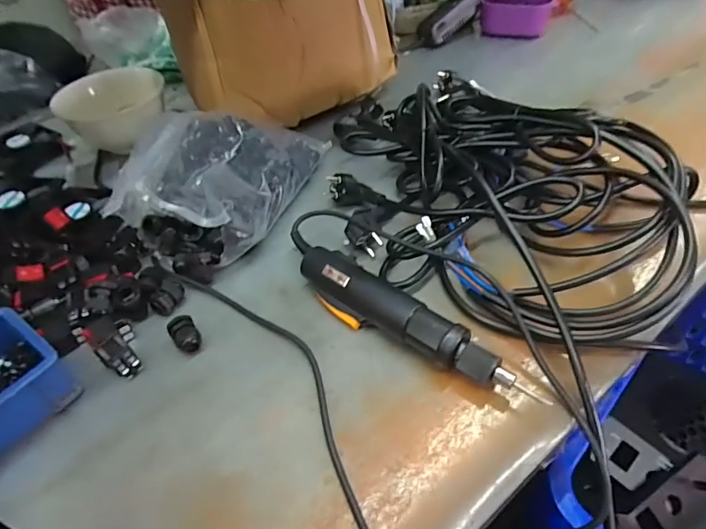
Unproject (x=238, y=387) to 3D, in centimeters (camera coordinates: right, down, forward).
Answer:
(-10.1, 10.8, 40.8)

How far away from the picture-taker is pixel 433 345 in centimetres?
38.9

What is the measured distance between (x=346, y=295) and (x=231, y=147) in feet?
0.782

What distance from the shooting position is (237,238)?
0.474 m

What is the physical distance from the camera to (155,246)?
501 mm

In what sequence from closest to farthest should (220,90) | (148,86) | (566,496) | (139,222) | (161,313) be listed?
(566,496), (161,313), (139,222), (220,90), (148,86)

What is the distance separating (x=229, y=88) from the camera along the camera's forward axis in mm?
592

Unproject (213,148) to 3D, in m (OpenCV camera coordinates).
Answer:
(-0.156, -0.130, 0.518)

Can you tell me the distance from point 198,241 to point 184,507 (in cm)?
25.5

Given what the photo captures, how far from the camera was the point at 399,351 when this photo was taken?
409 millimetres

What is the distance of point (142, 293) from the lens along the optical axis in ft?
1.447

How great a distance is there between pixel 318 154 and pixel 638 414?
52.9 centimetres

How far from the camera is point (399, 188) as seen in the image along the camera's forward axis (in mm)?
558

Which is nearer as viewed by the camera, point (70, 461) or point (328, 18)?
point (70, 461)

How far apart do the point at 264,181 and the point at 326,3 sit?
0.263m

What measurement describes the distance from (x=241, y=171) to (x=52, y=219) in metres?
0.200

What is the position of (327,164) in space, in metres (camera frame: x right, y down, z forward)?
(-0.034, -0.133, 0.612)

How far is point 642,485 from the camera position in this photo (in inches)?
21.60

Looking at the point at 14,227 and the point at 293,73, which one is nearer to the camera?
the point at 14,227

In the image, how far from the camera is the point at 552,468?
40.1 cm

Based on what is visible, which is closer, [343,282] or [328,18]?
[343,282]

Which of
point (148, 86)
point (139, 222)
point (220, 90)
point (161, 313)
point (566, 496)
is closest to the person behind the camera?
point (566, 496)

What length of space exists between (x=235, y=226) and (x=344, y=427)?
21.9cm
